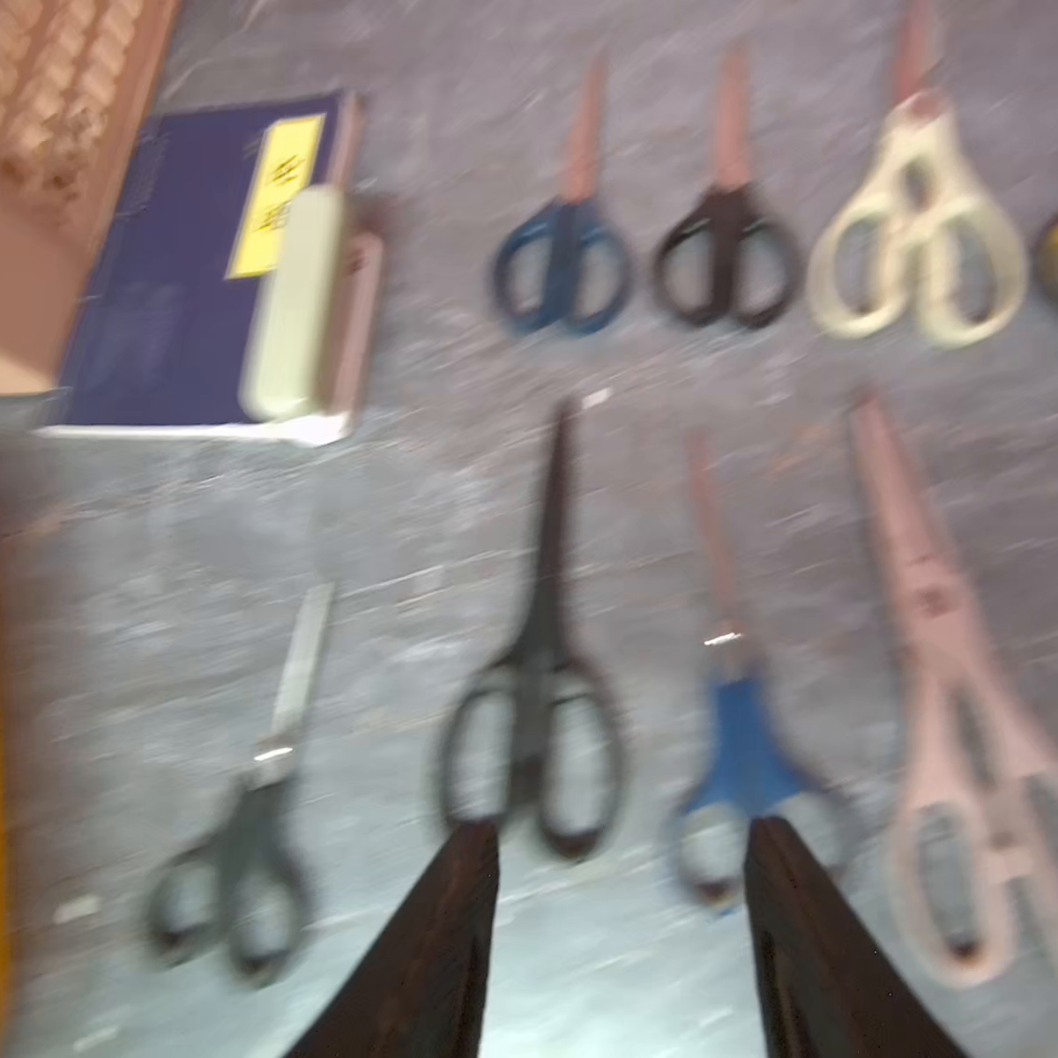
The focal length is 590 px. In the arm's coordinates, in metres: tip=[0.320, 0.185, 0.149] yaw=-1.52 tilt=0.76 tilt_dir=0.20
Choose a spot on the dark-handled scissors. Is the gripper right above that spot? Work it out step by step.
Dark-handled scissors: at (538, 674)
Where the gripper would land: (666, 774)
Offset right in the image ~ -0.050 m
Offset up in the image ~ 0.035 m
Image right, in the arm's axes = (cos(yaw), sin(yaw)) = (cos(-1.52), sin(-1.52)) = (0.051, -0.999)
Image up, in the arm's axes = (-sin(yaw), cos(yaw)) = (0.999, 0.051)
Move = offset right * image right + offset up * image up = -0.050 * (0.051, -0.999) + 0.035 * (0.999, 0.051) = (0.032, 0.052) m
New position = tip + move = (0.320, 0.185) + (0.032, 0.052) = (0.352, 0.237) m
Length of the move = sqrt(0.032**2 + 0.052**2) = 0.061 m
Lined up (within 0.02 m)? 0.061 >= 0.02, so no
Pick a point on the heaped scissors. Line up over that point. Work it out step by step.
Heaped scissors: at (244, 853)
Where the gripper would land: (666, 774)
Offset right in the image ~ -0.168 m
Offset up in the image ~ -0.031 m
Image right, in the arm's axes = (cos(yaw), sin(yaw)) = (cos(-1.52), sin(-1.52)) = (0.051, -0.999)
Image up, in the arm's axes = (-sin(yaw), cos(yaw)) = (0.999, 0.051)
Move = offset right * image right + offset up * image up = -0.168 * (0.051, -0.999) + (-0.031) * (0.999, 0.051) = (-0.040, 0.166) m
New position = tip + move = (0.320, 0.185) + (-0.040, 0.166) = (0.280, 0.351) m
Length of the move = sqrt((-0.040)**2 + 0.166**2) = 0.171 m
Lined up to begin with (within 0.02 m)? 0.171 >= 0.02, so no
